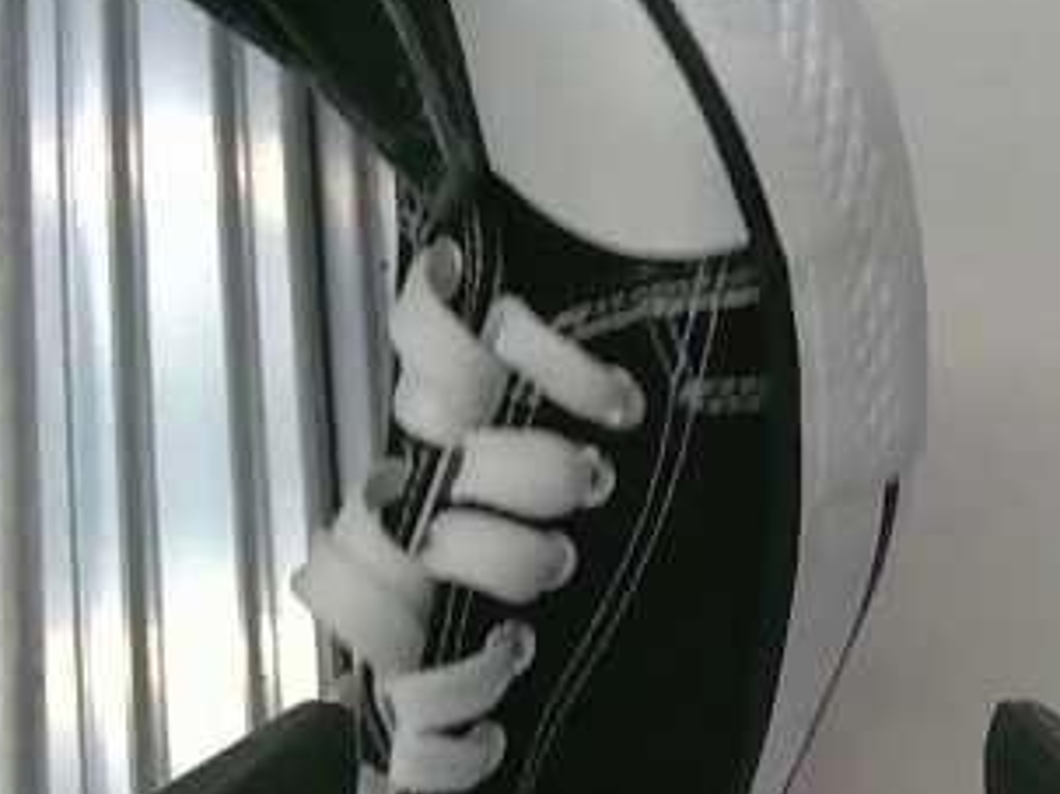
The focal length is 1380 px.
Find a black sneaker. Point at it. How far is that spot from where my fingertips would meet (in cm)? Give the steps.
Where the fingertips would meet: pixel (668, 733), depth ≈ 14.9 cm
Black sneaker: pixel (599, 578), depth ≈ 19.7 cm
Forward = object depth − fingertip depth = 19.7 − 14.9 = 4.8 cm
Right of the fingertips ≈ -1.1 cm
Down from the fingertips ≈ -1.6 cm
Total distance = √(forward² + right² + down²) = √(4.8² + (-1.1)² + (-1.6)²) = 5.2 cm
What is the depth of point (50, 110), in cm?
37.4
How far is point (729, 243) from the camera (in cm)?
16.9
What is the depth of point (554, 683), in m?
0.203
